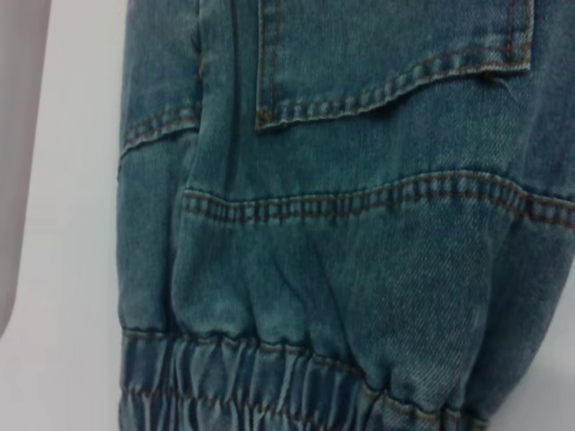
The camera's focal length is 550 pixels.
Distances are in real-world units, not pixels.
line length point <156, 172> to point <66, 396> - 14 cm
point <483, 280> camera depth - 17 cm
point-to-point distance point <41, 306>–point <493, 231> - 24 cm
